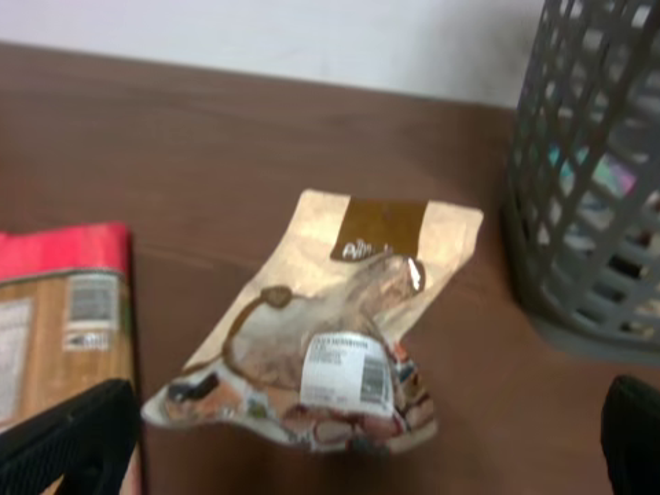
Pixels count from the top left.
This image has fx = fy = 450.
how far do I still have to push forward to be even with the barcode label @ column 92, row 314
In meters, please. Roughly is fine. ~0.15 m
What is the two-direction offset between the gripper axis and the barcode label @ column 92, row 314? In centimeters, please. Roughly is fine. 15 cm left, 8 cm down
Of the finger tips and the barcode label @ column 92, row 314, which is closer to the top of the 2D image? The barcode label @ column 92, row 314
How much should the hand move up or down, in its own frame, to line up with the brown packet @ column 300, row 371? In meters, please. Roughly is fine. 0.10 m down
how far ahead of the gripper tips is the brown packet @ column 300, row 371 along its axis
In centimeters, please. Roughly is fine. ~12 cm
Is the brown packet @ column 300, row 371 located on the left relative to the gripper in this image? Yep
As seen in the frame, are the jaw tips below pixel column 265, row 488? Nope
